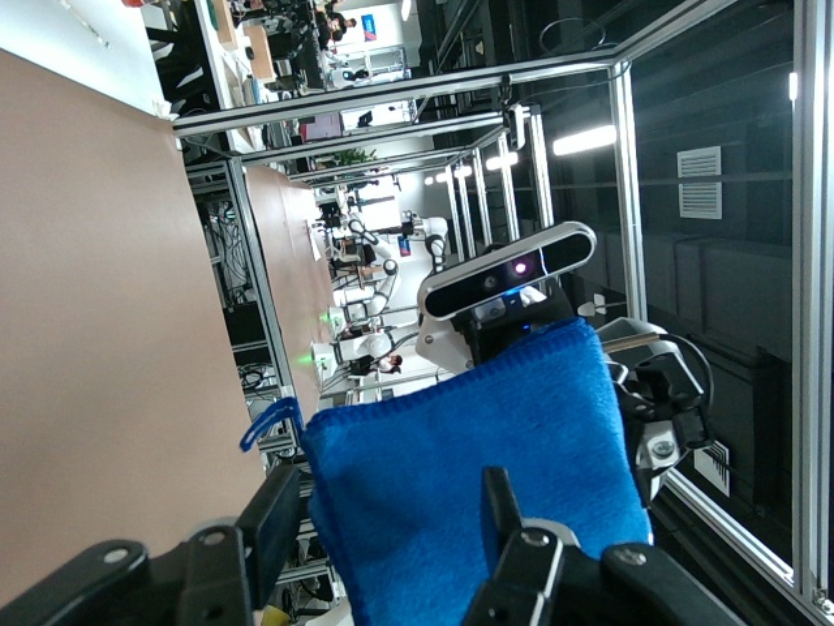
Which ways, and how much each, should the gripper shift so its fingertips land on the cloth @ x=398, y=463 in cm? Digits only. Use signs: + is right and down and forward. 0.3, -1.3, 0.7
